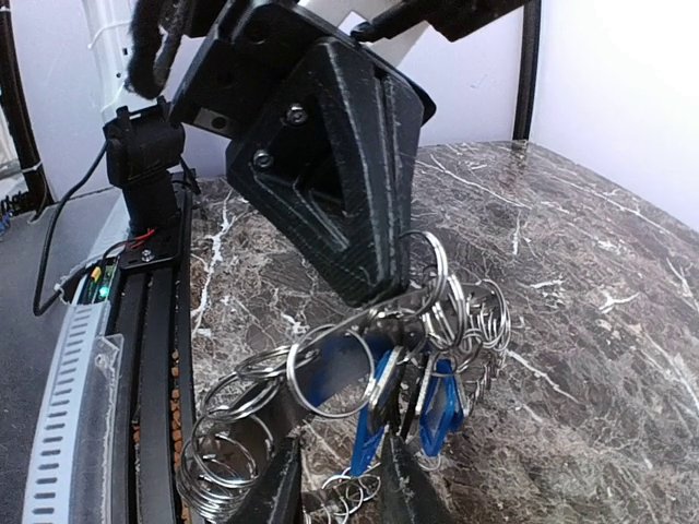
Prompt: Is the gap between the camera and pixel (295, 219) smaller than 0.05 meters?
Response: Nope

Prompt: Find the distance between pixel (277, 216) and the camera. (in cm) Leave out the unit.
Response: 12.0

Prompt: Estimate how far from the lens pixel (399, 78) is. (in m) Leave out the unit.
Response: 0.126

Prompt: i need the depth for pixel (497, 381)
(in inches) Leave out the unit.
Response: 9.2

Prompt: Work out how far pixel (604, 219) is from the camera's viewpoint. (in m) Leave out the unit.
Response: 0.427

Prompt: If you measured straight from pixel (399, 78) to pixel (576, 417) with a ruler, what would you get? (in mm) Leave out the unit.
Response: 230

